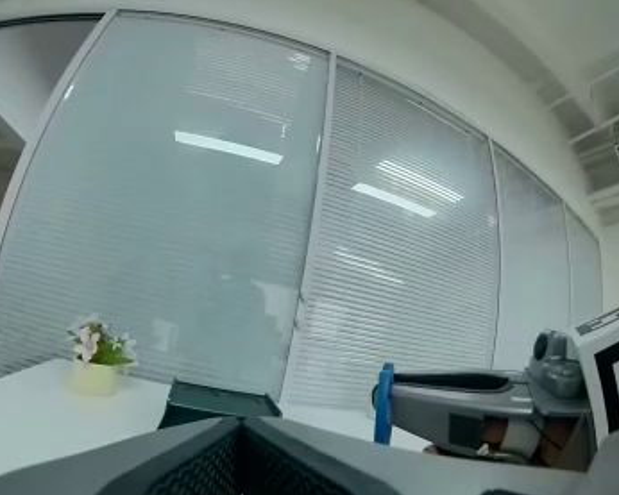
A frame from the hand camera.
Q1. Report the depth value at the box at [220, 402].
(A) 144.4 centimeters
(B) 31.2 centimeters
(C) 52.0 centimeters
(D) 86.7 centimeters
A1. (C)

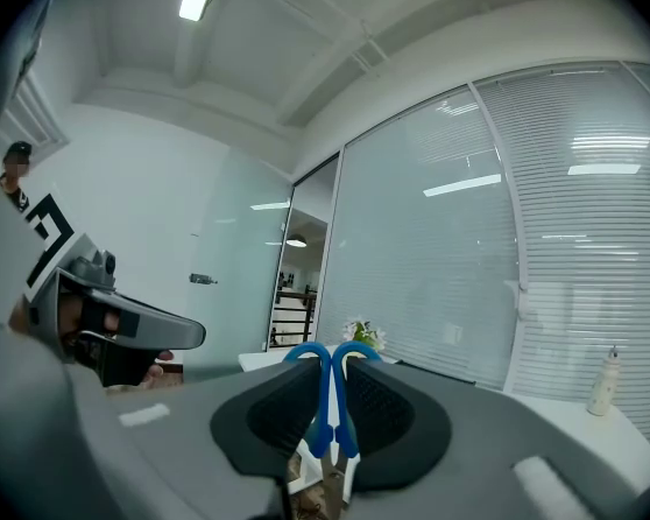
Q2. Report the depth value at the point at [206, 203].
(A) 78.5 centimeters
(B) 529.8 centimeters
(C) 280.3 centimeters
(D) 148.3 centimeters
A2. (D)

